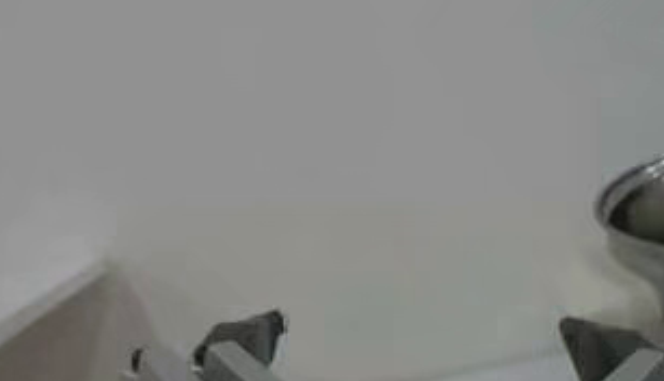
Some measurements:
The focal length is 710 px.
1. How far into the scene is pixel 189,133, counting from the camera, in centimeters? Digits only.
75.3
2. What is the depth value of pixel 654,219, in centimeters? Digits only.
45.3
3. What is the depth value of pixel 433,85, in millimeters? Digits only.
691
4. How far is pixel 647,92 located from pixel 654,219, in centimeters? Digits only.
24.2
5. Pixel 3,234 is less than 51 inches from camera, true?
Yes.
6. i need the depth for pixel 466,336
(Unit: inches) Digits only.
29.0
